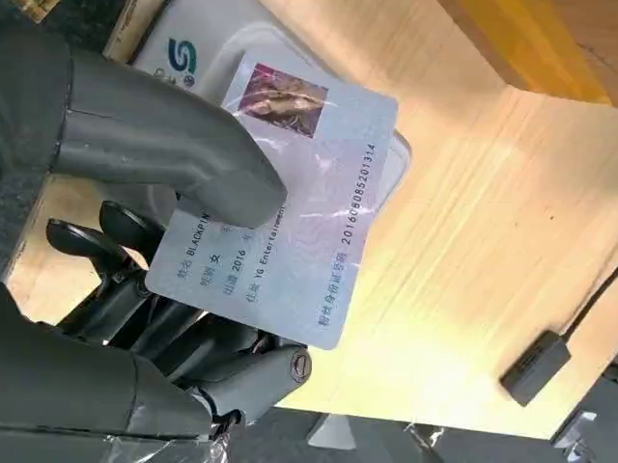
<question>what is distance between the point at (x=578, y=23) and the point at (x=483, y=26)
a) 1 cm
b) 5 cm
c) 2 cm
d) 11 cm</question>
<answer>b)</answer>
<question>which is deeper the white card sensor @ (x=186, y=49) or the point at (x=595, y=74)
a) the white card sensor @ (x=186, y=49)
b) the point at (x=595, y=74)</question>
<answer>b)</answer>
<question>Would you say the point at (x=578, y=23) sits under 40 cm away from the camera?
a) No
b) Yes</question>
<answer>b)</answer>
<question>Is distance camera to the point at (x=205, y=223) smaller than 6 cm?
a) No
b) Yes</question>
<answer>a)</answer>
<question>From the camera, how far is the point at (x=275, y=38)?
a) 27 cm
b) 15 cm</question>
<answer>b)</answer>
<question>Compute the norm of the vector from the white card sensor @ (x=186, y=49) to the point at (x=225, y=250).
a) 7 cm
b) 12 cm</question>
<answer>a)</answer>
